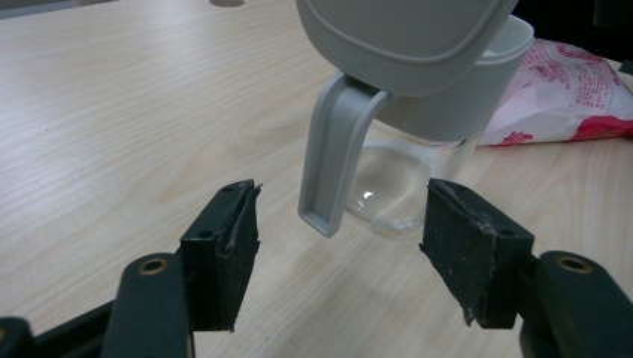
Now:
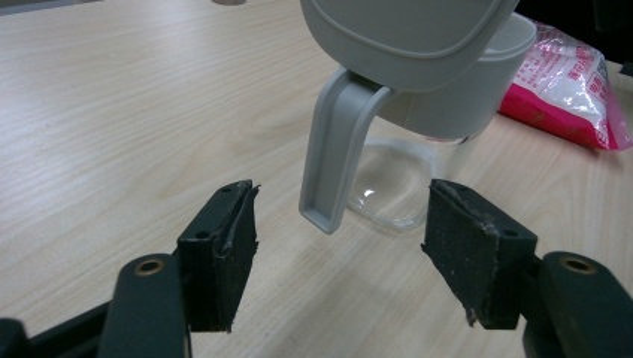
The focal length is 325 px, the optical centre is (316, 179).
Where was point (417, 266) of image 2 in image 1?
[416, 267]
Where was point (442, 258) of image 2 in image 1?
[441, 262]
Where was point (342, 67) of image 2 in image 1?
[340, 72]
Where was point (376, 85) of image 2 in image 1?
[374, 90]
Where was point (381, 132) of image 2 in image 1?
[379, 134]
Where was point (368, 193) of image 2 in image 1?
[367, 195]
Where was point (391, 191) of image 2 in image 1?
[390, 193]
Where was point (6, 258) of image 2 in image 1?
[7, 264]
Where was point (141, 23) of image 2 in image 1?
[139, 25]
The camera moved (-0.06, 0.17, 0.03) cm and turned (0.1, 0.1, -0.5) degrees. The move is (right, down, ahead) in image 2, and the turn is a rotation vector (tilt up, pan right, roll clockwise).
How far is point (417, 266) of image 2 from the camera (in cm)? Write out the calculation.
In image 1: (416, 267)
Lens distortion: small
Corrected for the turn = (416, 267) rotated by (-0.1, -0.1, 0.5) degrees = (415, 268)
Disparity in x = 415 − 417 = -2 px, too small to triangulate
Estimated depth ≈ 16.8 cm
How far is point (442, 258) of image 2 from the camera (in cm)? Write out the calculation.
In image 1: (441, 262)
Lens distortion: small
Corrected for the turn = (441, 262) rotated by (-0.1, -0.1, 0.5) degrees = (440, 264)
Disparity in y = 264 − 258 = 6 px, too small to triangulate
Estimated depth ≈ 9.3 cm
